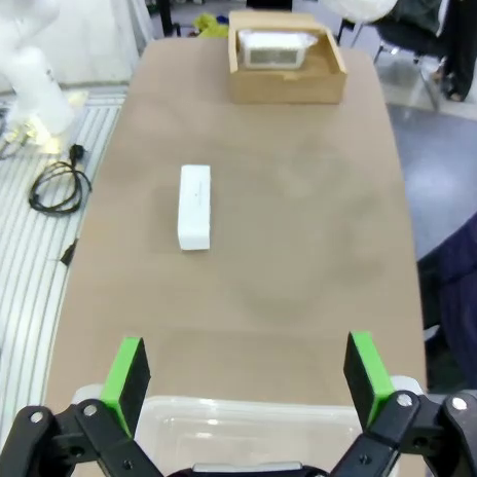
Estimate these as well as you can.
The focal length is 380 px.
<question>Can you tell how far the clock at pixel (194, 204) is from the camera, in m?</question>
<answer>0.574</answer>
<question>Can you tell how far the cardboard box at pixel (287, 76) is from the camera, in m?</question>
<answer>0.711</answer>
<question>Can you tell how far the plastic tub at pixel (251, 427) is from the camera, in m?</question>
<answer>0.490</answer>
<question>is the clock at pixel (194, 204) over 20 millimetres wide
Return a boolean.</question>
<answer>True</answer>
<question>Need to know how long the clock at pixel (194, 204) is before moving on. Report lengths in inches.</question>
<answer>5.5</answer>
